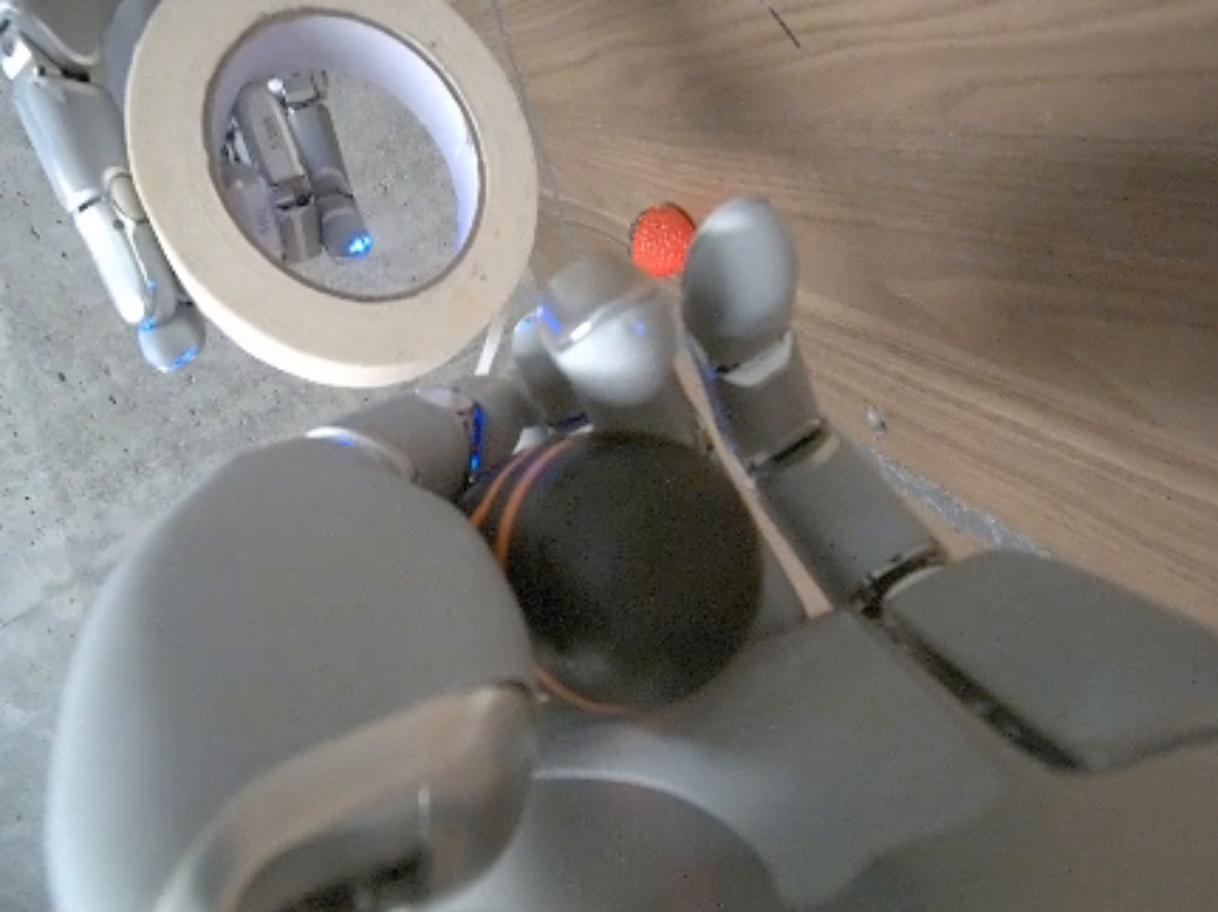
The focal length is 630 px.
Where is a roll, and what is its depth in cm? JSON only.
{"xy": [244, 26], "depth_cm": 17.6}
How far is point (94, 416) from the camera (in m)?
0.809
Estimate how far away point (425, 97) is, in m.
0.206
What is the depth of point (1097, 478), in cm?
21.8
